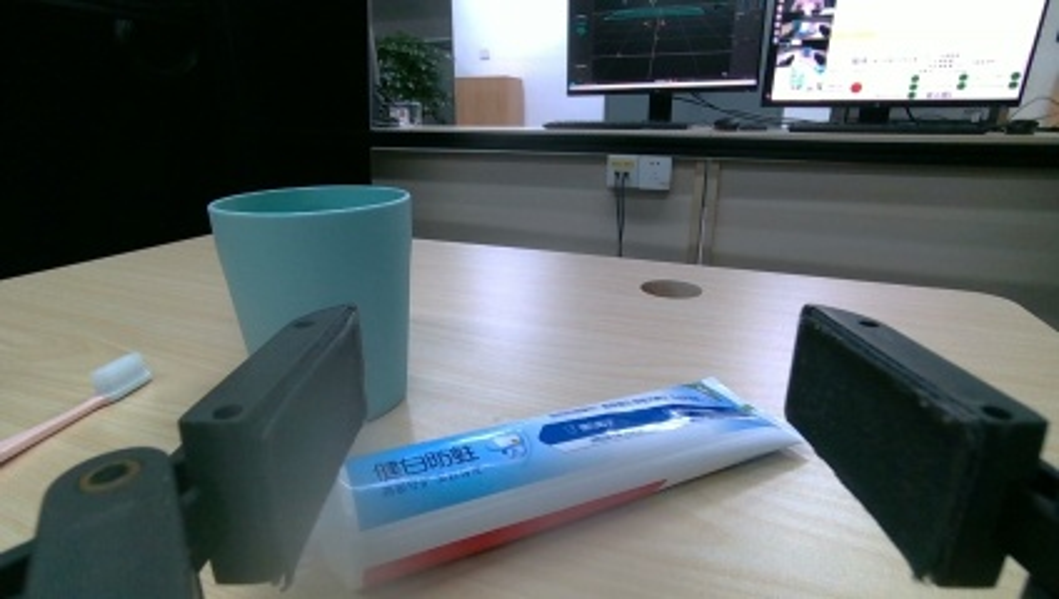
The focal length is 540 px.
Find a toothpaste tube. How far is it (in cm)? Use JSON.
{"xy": [435, 500], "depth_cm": 15.9}
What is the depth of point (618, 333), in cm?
35.5
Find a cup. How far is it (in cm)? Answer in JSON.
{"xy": [313, 243], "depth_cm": 20.9}
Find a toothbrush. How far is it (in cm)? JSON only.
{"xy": [118, 378], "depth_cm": 27.7}
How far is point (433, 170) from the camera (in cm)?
168.6
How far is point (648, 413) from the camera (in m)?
0.211
